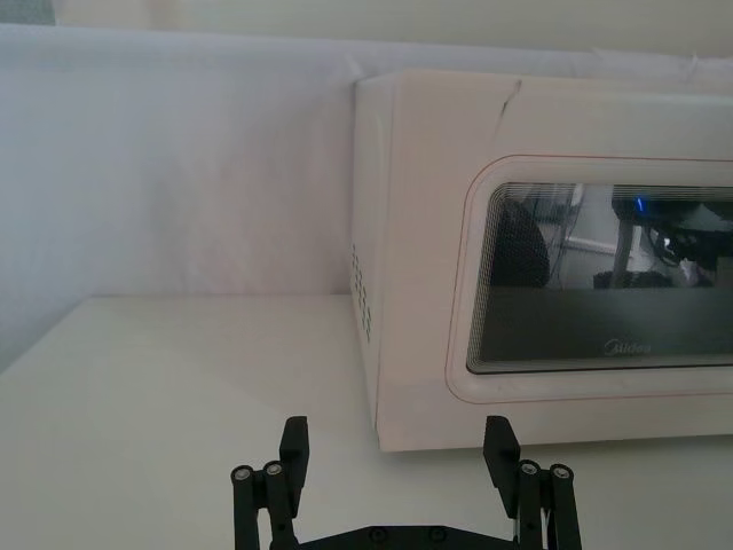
The z-distance from the camera to the door near (596, 288) is 29 centimetres.
The point at (10, 337) lies at roughly 54 centimetres from the camera.
Checking the point at (604, 179) against the point at (296, 225), the one with less depth is the point at (604, 179).
From where the picture was taken, the point at (340, 296) is about 57 centimetres away.
Given the point at (501, 276) and the point at (235, 309), the farther one from the lens is the point at (235, 309).
The camera sees the point at (52, 507) at a depth of 28 centimetres.
